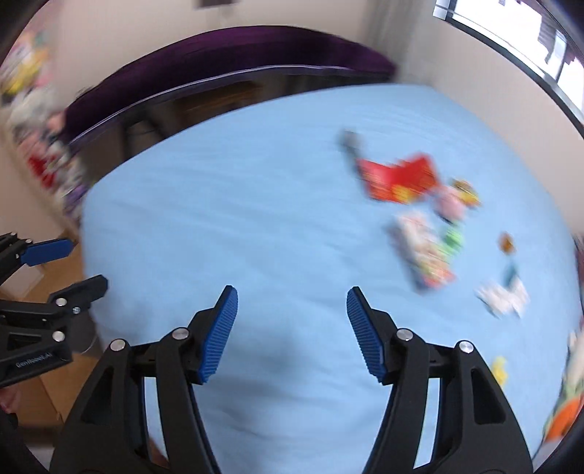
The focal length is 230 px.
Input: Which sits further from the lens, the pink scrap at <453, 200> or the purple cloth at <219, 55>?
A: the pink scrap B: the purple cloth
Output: B
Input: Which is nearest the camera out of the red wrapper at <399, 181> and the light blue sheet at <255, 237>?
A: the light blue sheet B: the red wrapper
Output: A
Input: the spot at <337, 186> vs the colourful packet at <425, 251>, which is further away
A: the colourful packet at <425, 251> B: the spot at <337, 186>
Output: B
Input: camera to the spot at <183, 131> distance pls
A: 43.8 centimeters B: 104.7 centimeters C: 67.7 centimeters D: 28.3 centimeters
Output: A
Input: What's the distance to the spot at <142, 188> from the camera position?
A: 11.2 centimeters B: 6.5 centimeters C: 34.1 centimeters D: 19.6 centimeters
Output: C
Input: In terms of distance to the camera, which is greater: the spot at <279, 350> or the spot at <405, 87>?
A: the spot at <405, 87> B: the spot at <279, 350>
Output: A
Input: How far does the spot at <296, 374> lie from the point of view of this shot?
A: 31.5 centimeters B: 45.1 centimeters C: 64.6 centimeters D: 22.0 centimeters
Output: D
